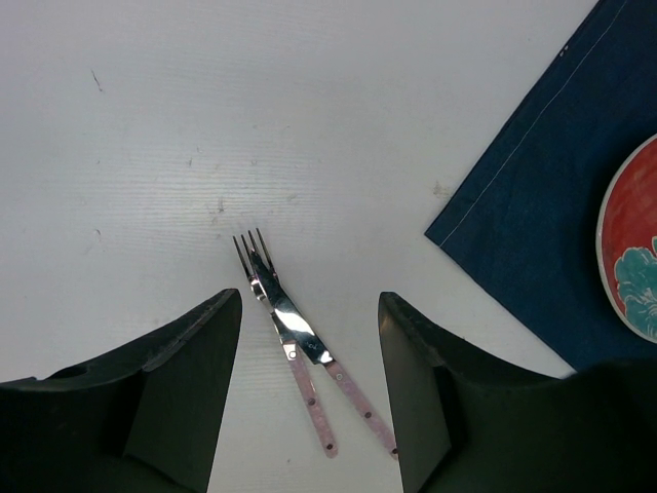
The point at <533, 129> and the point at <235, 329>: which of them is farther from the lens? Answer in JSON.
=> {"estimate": "point at <533, 129>"}
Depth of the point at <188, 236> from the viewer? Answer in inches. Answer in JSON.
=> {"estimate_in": 12.7}
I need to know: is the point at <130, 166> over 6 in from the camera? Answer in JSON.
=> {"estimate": true}
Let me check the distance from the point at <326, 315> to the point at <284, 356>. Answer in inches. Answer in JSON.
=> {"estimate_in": 2.0}
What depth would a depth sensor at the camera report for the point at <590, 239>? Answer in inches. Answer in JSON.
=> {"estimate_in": 15.3}
